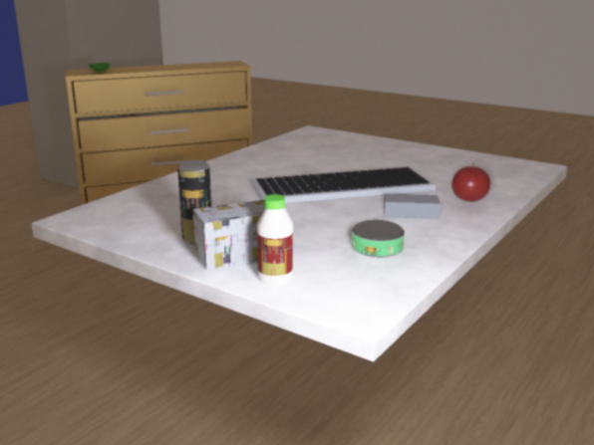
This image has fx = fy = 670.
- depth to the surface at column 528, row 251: 9.1ft
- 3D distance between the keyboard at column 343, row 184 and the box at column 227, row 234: 1.3ft
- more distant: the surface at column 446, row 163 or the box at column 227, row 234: the surface at column 446, row 163
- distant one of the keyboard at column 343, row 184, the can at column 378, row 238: the keyboard
